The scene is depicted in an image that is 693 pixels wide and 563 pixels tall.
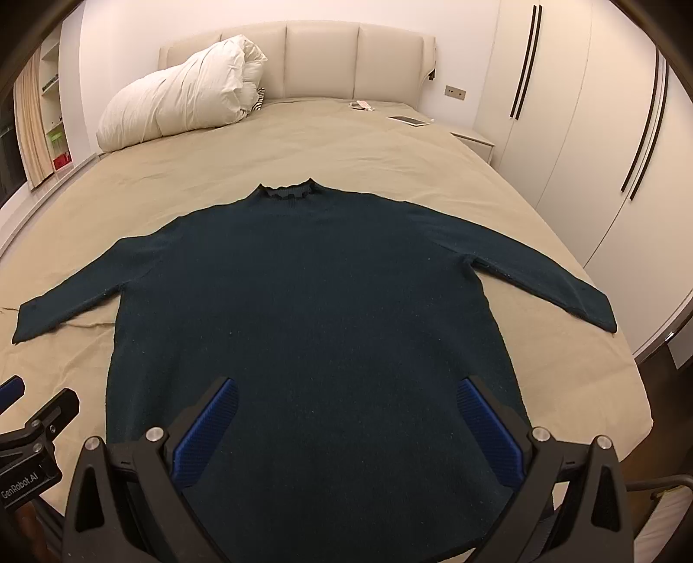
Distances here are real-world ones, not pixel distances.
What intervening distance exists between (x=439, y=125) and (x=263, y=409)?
1391 mm

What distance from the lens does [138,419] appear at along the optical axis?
0.17 m

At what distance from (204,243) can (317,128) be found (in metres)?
0.70

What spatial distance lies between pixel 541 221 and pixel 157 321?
0.78 meters

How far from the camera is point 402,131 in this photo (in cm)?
85.6

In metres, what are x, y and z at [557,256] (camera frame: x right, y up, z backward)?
(0.432, 0.095, -0.423)

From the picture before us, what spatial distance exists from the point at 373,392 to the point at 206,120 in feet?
4.02

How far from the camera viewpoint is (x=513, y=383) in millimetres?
237

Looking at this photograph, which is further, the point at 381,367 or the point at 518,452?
the point at 381,367

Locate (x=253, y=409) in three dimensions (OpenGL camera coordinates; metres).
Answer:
(-0.081, -0.091, -0.204)

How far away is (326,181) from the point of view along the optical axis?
0.49 m

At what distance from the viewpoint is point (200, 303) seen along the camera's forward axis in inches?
10.63

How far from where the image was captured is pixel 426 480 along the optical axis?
0.18 metres

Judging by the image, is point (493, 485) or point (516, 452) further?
point (493, 485)

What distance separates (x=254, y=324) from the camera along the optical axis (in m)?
0.26

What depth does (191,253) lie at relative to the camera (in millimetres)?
320

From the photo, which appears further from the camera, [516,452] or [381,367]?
[381,367]

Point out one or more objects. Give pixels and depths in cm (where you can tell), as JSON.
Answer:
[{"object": "bed sheet", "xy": [368, 147], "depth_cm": 66.7}, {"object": "padded headboard", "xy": [321, 61]}]
